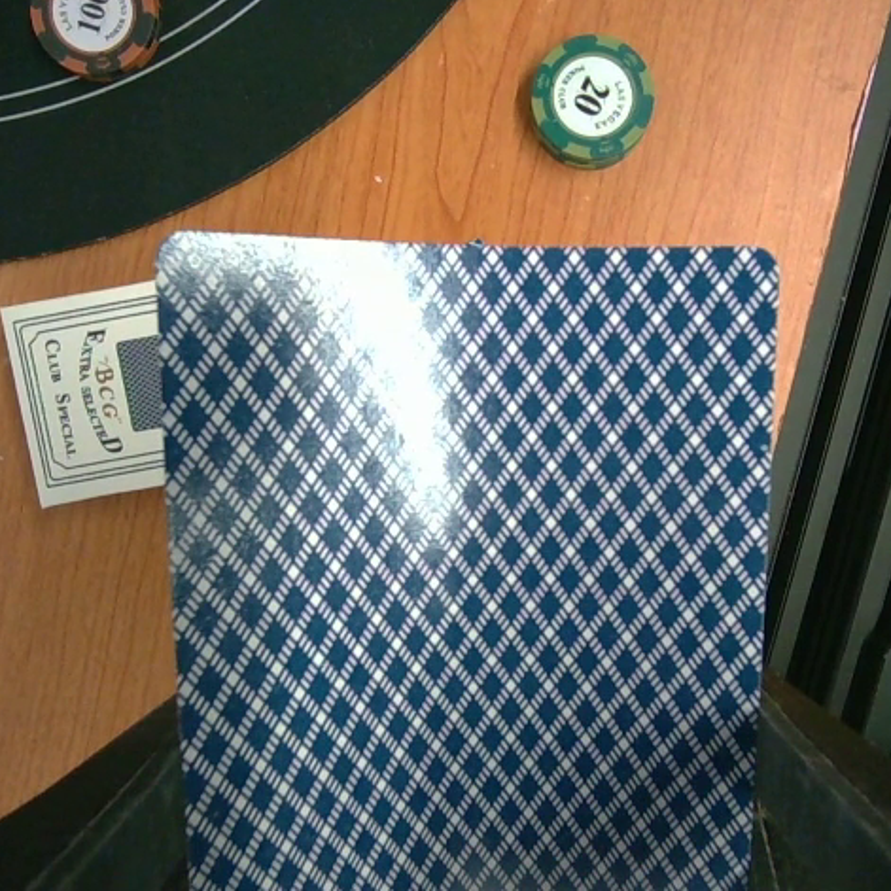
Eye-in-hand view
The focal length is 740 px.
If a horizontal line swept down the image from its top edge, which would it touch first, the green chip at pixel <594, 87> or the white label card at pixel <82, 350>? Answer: The green chip.
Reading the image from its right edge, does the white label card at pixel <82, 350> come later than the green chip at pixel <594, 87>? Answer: Yes.
